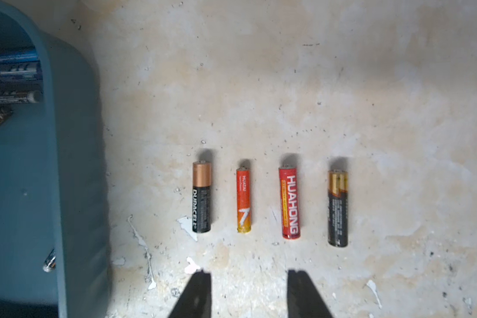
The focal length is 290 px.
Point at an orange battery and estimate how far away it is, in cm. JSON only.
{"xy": [243, 173], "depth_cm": 21.4}
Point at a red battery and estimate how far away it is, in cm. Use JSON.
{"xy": [286, 172], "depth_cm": 20.7}
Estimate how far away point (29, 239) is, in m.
0.24
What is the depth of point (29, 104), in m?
0.24
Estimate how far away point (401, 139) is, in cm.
21.1
